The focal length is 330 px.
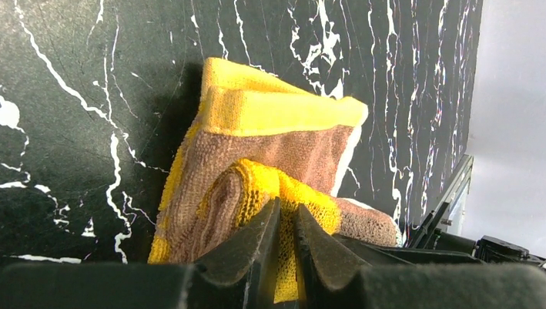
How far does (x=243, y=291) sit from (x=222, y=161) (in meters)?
0.065

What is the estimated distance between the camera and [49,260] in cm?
10.2

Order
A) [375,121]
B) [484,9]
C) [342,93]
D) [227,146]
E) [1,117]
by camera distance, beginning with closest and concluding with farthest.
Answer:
[1,117], [227,146], [342,93], [375,121], [484,9]

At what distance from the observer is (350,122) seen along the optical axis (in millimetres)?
183

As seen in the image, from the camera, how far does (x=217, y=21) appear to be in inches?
5.43

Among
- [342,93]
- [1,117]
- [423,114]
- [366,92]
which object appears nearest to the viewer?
[1,117]

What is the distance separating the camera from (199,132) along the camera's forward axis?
4.69 inches

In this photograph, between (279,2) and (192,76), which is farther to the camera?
(279,2)

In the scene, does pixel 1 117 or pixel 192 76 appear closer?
pixel 1 117

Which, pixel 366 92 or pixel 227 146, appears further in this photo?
pixel 366 92

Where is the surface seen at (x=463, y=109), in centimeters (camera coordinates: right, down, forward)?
(32.9, -7.7, 56.2)

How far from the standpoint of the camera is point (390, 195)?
33.5 cm

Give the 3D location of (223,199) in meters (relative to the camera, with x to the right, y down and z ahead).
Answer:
(-0.018, 0.016, 0.122)

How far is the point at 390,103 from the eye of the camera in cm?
29.7

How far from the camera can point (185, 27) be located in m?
0.127

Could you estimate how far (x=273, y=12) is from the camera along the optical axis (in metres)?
0.162

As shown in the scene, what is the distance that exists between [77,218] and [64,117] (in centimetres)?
3.2

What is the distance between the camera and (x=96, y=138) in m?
0.108

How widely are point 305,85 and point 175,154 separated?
9.1 cm

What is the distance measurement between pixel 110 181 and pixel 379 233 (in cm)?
13.8

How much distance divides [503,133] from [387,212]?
1.504ft

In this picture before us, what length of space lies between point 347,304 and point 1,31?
10.4 cm

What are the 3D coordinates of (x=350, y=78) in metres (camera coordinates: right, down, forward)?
(0.054, -0.052, 0.231)
